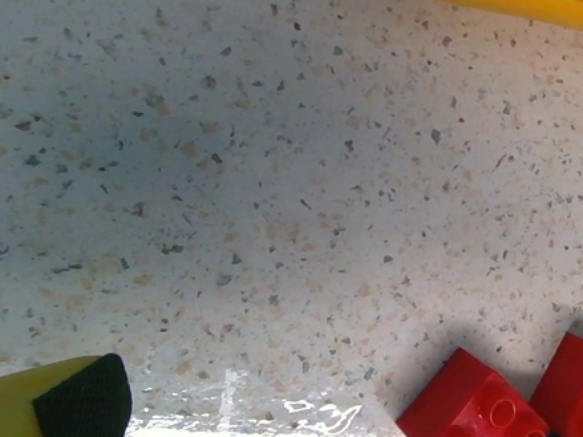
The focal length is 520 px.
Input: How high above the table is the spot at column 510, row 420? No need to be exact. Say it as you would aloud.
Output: Two centimetres.
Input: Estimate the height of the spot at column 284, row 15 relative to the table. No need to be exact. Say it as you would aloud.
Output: Zero centimetres.
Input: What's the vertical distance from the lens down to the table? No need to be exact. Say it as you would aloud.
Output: Fourteen centimetres.
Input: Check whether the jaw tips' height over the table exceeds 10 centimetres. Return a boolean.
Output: False.
